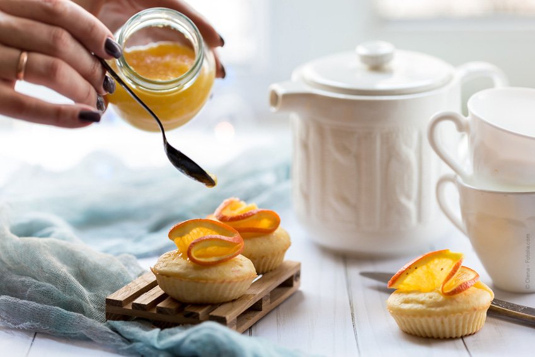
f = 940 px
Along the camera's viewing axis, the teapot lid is 0.762 m out.
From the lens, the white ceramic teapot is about 0.740 m away.
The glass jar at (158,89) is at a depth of 0.629 m.
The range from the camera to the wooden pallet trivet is 0.619 m.
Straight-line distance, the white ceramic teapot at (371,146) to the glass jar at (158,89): 0.194 m.
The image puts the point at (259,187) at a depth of 0.880 m.
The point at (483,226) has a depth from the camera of 0.681 m.
